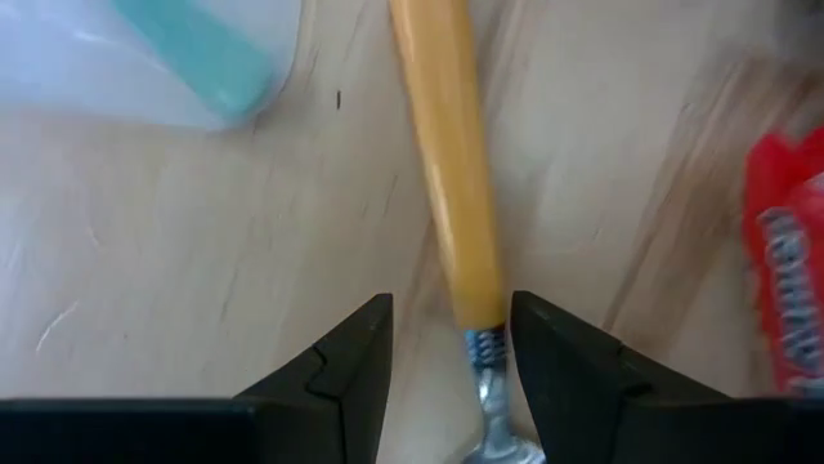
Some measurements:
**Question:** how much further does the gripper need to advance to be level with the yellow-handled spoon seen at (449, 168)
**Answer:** about 0.8 centimeters

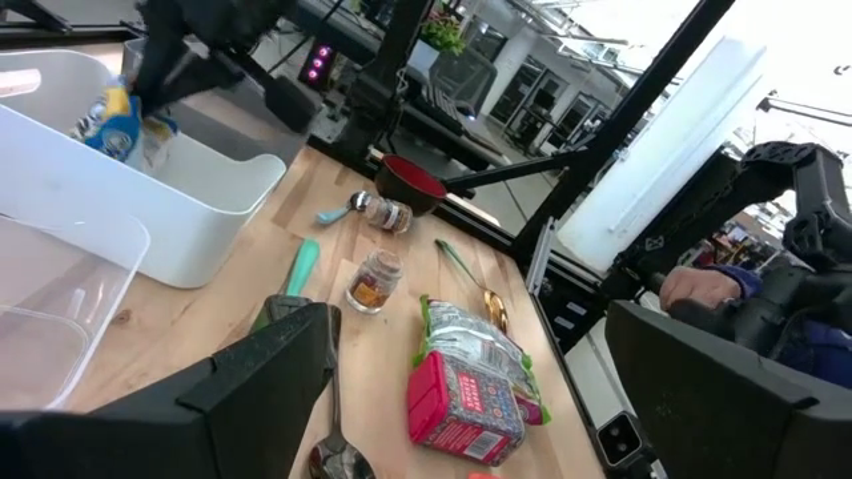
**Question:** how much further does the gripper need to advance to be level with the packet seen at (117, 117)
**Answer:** about 21.7 centimeters

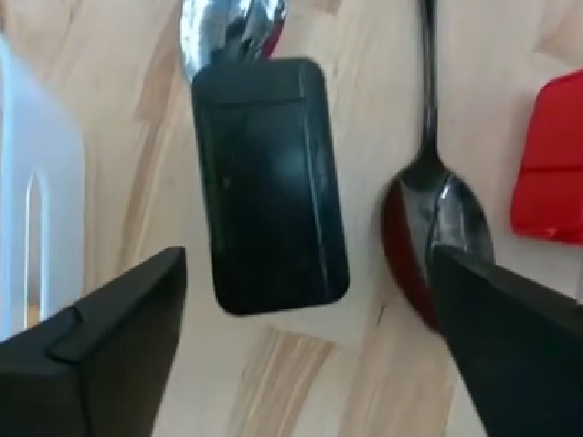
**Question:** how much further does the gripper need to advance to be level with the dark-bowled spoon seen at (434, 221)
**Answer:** about 5.7 centimeters

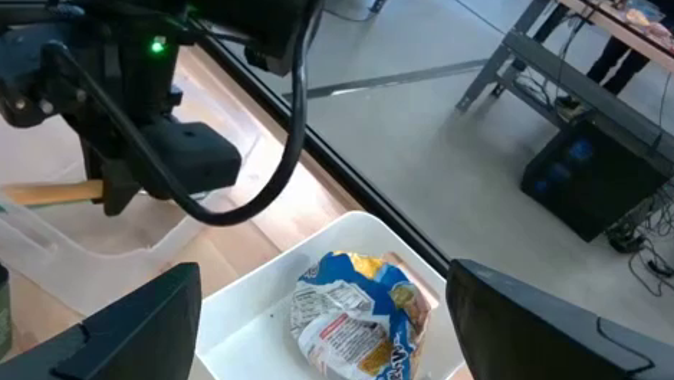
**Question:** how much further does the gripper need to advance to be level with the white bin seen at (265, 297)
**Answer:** about 21.4 centimeters

